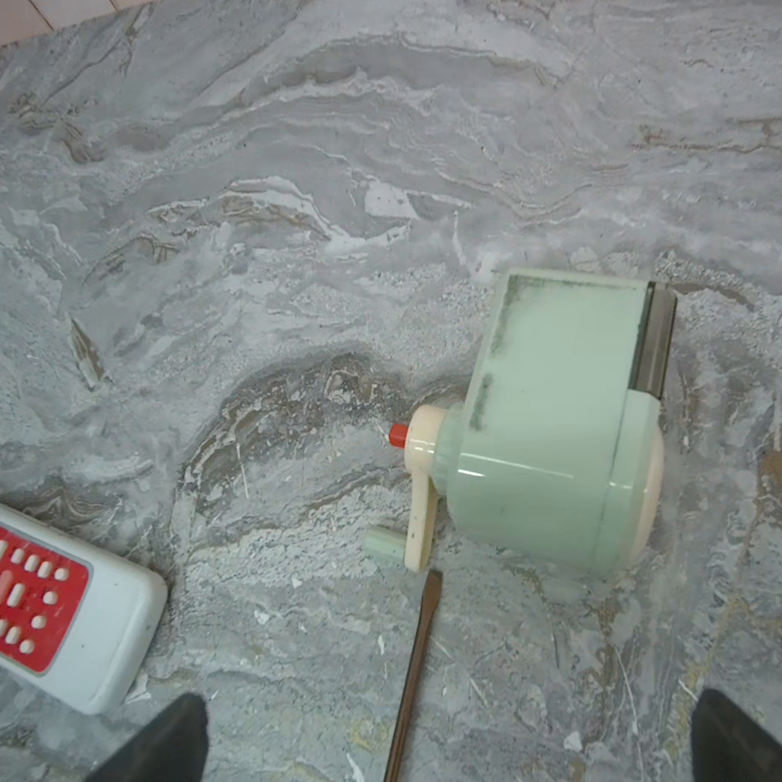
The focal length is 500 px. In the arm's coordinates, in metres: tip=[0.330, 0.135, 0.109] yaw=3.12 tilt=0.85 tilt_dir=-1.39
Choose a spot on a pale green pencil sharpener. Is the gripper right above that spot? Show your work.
Pale green pencil sharpener: pixel (543, 458)
Spot straight below the gripper: (503, 679)
Gap right in the image: about 0.022 m
Gap up in the image: about 0.059 m
Image right, in the arm's axes = (cos(yaw), sin(yaw)) = (cos(3.12), sin(3.12)) = (-1.000, 0.022)
Image up, in the arm's axes = (-sin(yaw), cos(yaw)) = (-0.022, -1.000)
Move = gap right * image right + gap up * image up = 0.022 * (-1.000, 0.022) + 0.059 * (-0.022, -1.000) = (-0.023, -0.059) m
New position = tip + move = (0.330, 0.135) + (-0.023, -0.059) = (0.307, 0.076) m
Distance to move = sqrt((-0.023)^2 + (-0.059)^2) = 0.063 m
Lined up (within 0.02 m)? 0.063 >= 0.02, so no
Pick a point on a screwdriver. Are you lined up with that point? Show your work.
Screwdriver: pixel (410, 693)
Spot straight below the gripper: (503, 679)
Gap right in the image: about -0.033 m
Gap up in the image: about -0.005 m
Image right, in the arm's axes = (cos(yaw), sin(yaw)) = (cos(3.12), sin(3.12)) = (-1.000, 0.022)
Image up, in the arm's axes = (-sin(yaw), cos(yaw)) = (-0.022, -1.000)
Move = gap right * image right + gap up * image up = -0.033 * (-1.000, 0.022) + (-0.005) * (-0.022, -1.000) = (0.033, 0.004) m
New position = tip + move = (0.330, 0.135) + (0.033, 0.004) = (0.363, 0.139) m
Distance to move = sqrt(0.033^2 + 0.004^2) = 0.033 m
Lined up (within 0.02 m)? 0.033 >= 0.02, so no
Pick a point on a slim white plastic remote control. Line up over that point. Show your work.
Slim white plastic remote control: pixel (49, 603)
Spot straight below the gripper: (503, 679)
Gap right in the image: about -0.193 m
Gap up in the image: about 0.028 m
Image right, in the arm's axes = (cos(yaw), sin(yaw)) = (cos(3.12), sin(3.12)) = (-1.000, 0.022)
Image up, in the arm's axes = (-sin(yaw), cos(yaw)) = (-0.022, -1.000)
Move = gap right * image right + gap up * image up = -0.193 * (-1.000, 0.022) + 0.028 * (-0.022, -1.000) = (0.192, -0.032) m
New position = tip + move = (0.330, 0.135) + (0.192, -0.032) = (0.522, 0.103) m
Distance to move = sqrt(0.192^2 + (-0.032)^2) = 0.195 m
Lined up already (within 0.02 m)? 0.195 >= 0.02, so no
